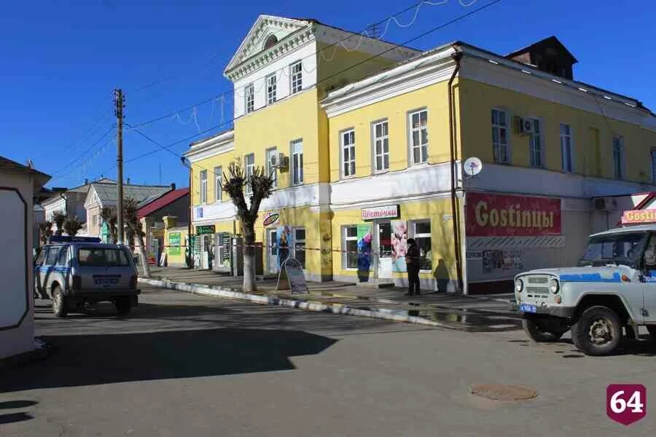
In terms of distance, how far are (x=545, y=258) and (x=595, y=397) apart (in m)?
15.7

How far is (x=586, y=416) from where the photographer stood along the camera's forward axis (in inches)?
230

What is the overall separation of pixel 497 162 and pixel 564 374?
13.2 m

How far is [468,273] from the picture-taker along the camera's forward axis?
18484mm

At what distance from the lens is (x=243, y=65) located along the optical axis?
28.8 meters

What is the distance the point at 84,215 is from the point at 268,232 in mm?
47447

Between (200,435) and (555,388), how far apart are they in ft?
13.9

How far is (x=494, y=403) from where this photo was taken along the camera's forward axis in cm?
630

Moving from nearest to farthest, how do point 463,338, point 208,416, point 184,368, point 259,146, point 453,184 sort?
point 208,416 → point 184,368 → point 463,338 → point 453,184 → point 259,146

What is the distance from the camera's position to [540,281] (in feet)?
31.5

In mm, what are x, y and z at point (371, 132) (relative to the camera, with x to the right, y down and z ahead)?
(1650, -3286, 22109)

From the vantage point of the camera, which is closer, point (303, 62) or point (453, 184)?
point (453, 184)

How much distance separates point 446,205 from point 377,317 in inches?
242

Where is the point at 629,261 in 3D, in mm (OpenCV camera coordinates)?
(4805, 691, 9266)

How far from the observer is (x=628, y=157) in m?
26.3

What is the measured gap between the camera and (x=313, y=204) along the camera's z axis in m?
24.1

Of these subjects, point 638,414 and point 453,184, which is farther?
point 453,184

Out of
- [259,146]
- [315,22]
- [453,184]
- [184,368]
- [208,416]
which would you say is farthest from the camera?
[259,146]

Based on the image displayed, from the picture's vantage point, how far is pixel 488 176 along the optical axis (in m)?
19.5

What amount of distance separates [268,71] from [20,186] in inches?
772

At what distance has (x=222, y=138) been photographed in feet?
105

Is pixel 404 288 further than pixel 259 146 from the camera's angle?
No

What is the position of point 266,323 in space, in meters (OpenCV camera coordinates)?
(-1.41, 2.39, 13.30)
